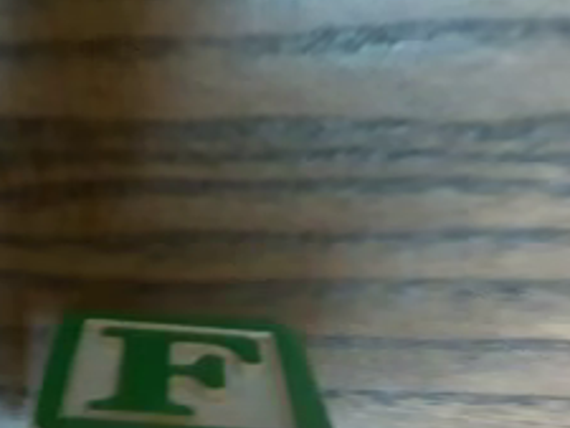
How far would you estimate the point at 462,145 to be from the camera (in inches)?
4.03

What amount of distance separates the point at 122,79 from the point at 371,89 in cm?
2.9

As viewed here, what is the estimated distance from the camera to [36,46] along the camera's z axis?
0.298ft

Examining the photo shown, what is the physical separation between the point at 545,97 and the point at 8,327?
0.231 feet

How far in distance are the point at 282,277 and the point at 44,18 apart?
0.139 ft

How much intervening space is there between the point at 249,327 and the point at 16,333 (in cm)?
3.0

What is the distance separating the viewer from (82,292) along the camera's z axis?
0.100 meters

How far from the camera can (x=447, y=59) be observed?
0.325ft

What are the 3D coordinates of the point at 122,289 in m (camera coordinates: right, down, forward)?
(-0.020, 0.009, 0.101)

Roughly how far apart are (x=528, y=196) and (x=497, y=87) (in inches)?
0.56

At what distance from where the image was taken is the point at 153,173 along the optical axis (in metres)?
0.097

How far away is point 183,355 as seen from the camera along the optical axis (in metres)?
0.089

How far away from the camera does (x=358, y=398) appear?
4.34 inches

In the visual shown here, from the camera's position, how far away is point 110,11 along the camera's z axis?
0.299ft

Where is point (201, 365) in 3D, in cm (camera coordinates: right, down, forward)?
(-0.9, 1.6, 8.7)

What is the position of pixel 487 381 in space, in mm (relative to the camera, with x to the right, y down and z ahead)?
(25, 22, 112)

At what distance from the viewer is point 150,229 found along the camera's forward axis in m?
0.099

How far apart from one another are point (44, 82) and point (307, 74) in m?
0.031
